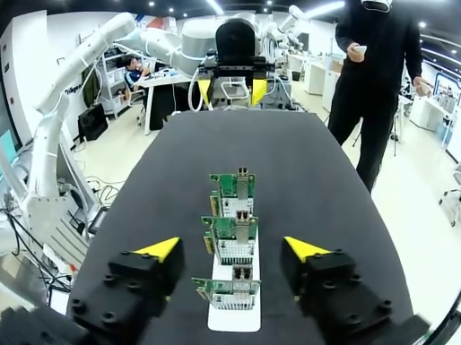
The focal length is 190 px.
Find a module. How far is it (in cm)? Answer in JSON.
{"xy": [230, 237], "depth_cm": 22.9}
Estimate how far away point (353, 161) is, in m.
1.824
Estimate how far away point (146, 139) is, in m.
2.341
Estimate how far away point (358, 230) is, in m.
0.333
